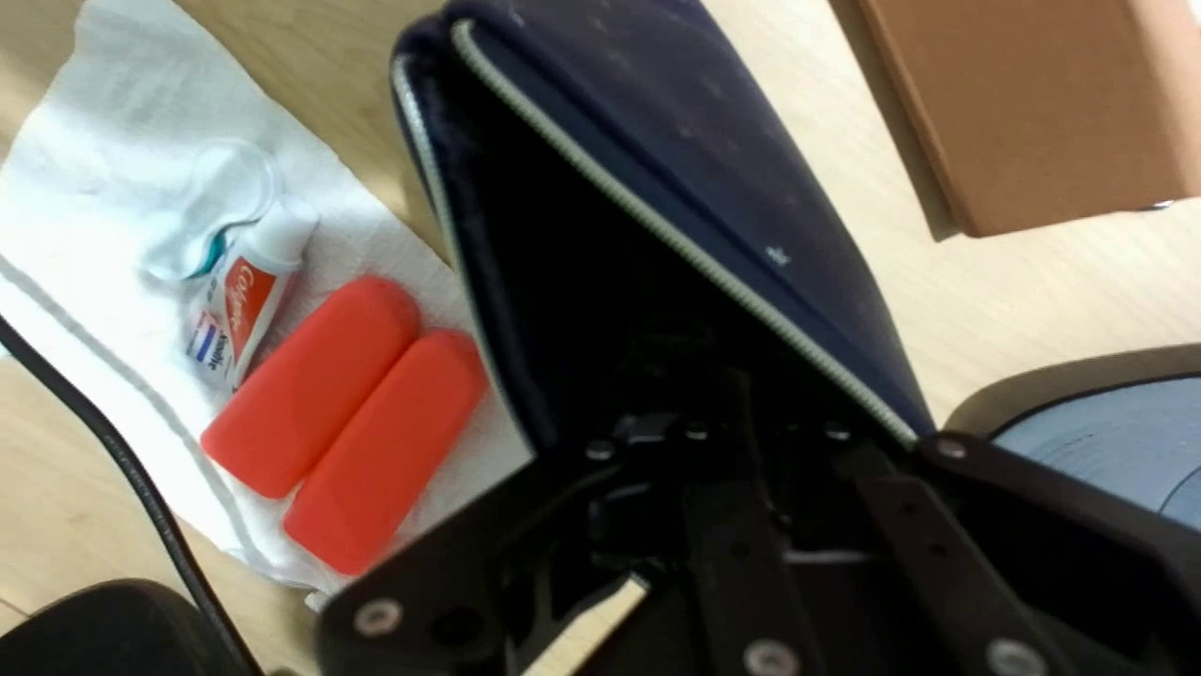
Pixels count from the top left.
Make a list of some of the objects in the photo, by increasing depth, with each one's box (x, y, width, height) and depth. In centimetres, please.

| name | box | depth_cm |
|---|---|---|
| brown cardboard box | [860, 0, 341, 236] | 17.6 |
| gray round object | [994, 377, 207, 152] | 22.7 |
| small toothpaste tube | [187, 195, 131, 197] | 25.7 |
| white cloth | [0, 0, 528, 592] | 26.3 |

